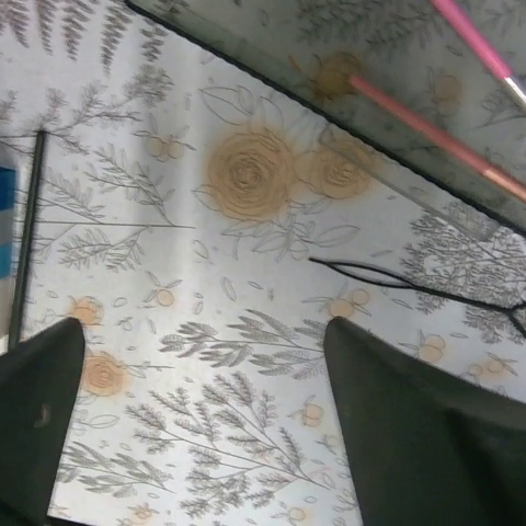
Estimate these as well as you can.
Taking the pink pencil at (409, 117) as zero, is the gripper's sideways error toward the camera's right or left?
left
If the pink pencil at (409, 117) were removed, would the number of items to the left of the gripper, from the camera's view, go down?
no
